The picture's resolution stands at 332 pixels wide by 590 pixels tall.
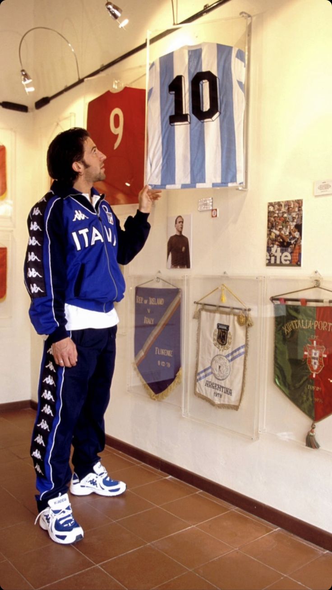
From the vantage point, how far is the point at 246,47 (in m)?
2.26

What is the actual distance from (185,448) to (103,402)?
54cm

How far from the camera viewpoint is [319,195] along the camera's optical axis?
2025 mm

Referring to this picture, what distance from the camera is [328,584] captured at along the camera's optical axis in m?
1.80

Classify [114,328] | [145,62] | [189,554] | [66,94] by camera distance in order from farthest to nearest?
[66,94]
[145,62]
[114,328]
[189,554]

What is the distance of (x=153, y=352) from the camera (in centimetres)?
286

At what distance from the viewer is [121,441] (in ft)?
10.2

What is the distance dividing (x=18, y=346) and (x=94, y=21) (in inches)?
93.8

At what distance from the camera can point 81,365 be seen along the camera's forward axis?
2197mm

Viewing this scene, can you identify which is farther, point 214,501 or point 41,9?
point 41,9

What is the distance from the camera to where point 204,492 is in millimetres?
2545

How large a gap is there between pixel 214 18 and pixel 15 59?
1.97m

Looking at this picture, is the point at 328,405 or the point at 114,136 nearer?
the point at 328,405

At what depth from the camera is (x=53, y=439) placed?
2146 millimetres

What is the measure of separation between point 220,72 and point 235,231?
70 cm

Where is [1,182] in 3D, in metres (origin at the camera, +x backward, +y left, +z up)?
(-3.89, 1.23, 0.84)

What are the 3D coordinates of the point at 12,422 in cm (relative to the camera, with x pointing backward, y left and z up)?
(-373, 110, -91)

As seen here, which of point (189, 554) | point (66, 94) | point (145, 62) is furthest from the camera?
point (66, 94)

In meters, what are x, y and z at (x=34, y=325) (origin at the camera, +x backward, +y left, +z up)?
(-2.13, 0.54, -0.13)

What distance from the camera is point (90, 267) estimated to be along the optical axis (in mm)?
2184

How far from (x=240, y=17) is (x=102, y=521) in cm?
227

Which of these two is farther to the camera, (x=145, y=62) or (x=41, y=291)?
(x=145, y=62)

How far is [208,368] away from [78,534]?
93 centimetres
